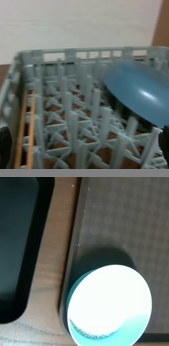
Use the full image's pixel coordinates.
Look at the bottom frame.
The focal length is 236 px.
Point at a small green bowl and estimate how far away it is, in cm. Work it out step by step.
Pixel: (110, 311)
Opposite edges: (66, 310), (151, 310)
Size in pixels = 151 - 66 = 85 px
Physical size: about 11.6 cm
Depth = focal length * physical size / size in pixels = 236 * 11.6 / 85 = 32.2 cm
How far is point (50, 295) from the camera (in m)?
0.31
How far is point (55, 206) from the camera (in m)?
0.30
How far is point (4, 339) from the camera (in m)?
0.29
